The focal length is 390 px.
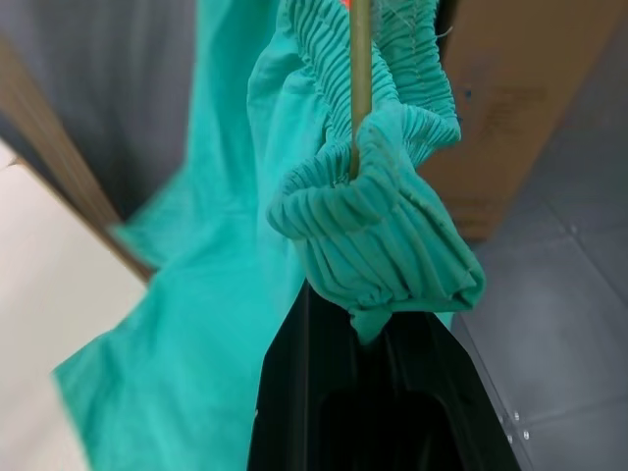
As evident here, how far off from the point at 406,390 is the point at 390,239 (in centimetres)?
2.3

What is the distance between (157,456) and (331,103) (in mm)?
217

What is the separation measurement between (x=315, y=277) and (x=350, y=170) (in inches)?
0.85

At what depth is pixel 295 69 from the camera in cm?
11.5

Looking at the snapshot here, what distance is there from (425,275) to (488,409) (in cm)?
2.3

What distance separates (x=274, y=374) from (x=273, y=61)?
0.099 meters

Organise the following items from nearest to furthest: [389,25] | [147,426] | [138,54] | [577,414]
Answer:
[389,25], [147,426], [138,54], [577,414]

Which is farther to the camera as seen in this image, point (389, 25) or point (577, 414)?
point (577, 414)

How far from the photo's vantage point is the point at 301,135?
113mm

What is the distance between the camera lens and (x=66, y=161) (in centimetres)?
47.6

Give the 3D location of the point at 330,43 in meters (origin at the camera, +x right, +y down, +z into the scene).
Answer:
(0.005, -0.050, 0.101)

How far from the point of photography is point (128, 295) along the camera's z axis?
11.93 inches

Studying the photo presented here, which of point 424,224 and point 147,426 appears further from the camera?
point 147,426

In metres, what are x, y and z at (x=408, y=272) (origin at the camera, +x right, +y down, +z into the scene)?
(0.016, 0.006, 0.062)

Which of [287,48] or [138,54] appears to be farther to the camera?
[138,54]

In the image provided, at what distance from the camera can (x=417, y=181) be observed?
2.45 inches

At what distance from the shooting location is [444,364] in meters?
0.061

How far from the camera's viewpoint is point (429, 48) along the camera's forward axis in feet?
0.334

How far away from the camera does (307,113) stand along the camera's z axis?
0.111 m

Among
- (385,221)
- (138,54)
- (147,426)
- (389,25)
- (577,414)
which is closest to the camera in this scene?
(385,221)

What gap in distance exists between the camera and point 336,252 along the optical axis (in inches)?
2.46

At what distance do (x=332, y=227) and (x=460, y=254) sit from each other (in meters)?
0.021

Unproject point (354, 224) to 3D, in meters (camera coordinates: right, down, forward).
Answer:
(0.007, -0.002, 0.060)
